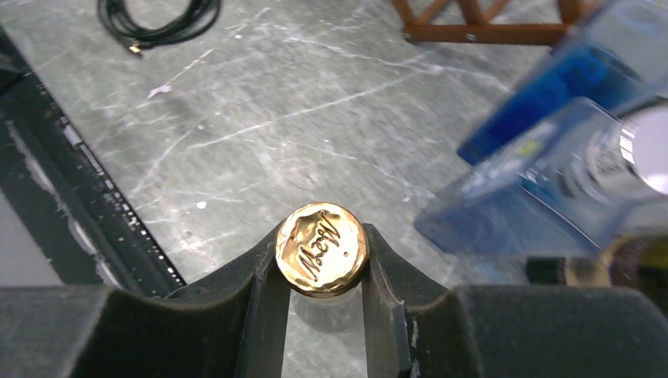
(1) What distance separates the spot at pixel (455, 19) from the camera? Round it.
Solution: Approximately 48 centimetres
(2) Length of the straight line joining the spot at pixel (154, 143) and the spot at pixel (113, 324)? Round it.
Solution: Approximately 48 centimetres
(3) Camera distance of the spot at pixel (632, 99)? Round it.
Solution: Approximately 22 centimetres
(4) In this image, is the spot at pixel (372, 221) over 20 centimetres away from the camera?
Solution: Yes
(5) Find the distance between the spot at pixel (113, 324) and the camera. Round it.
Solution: Approximately 4 centimetres
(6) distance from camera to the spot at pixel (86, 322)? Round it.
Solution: Approximately 3 centimetres
